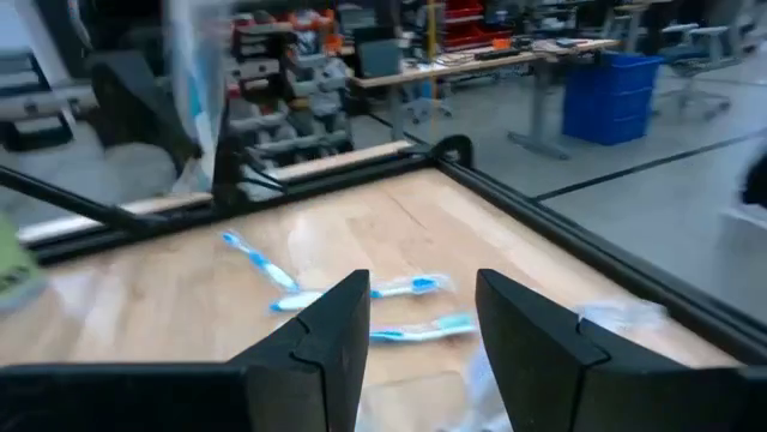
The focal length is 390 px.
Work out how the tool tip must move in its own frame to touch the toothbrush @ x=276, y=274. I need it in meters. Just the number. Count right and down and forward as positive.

(-0.145, 0.175, 0.321)

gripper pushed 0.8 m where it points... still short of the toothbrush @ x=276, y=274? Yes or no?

no

